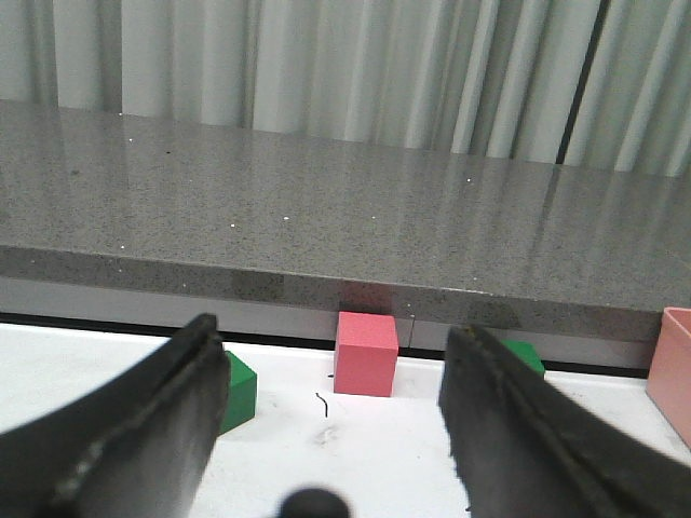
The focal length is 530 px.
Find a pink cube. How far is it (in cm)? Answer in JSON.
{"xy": [365, 355], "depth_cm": 52.2}
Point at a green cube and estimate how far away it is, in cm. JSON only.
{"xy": [241, 405], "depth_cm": 47.8}
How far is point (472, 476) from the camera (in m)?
0.101
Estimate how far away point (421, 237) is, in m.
0.698
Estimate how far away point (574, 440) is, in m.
0.073
